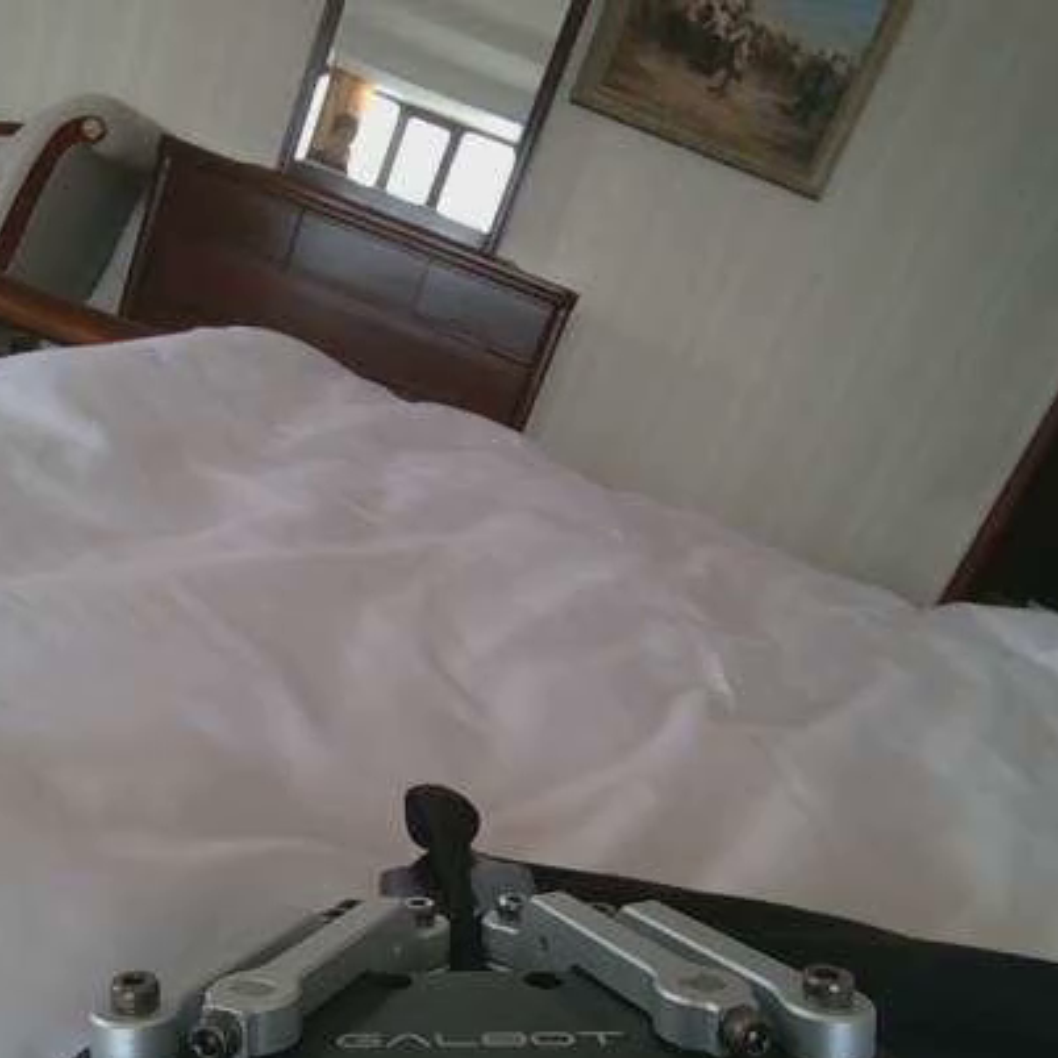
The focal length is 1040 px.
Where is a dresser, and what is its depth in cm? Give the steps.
Position in the image: (243, 243)
Edge pixels: (143, 226), (551, 358)
Size in the image = √((551 - 143)² + (358 - 226)²) = 429 px
True size ≈ 114.7 cm
Depth = focal length · true size / size in the image = 1040 · 114.7 / 429 = 278.1 cm
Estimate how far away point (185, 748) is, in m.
0.310
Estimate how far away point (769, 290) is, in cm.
317.7
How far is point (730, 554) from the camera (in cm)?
108.0
